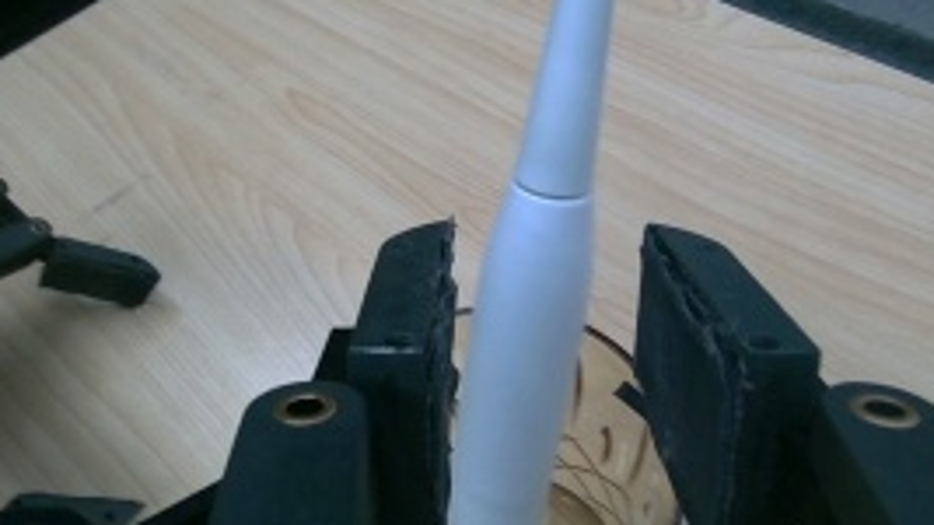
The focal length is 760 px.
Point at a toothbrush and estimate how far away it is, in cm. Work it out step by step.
Position in the image: (536, 264)
Edges: (494, 230), (594, 246)
Size in the image = √((594 − 494)² + (246 − 230)²) = 101 px
Actual size ≈ 1.9 cm
Depth = focal length × actual size ÷ size in the image = 760 × 1.9 ÷ 101 = 14.3 cm
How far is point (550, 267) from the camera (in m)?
0.141
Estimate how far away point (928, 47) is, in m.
1.184
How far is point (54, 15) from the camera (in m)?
1.380
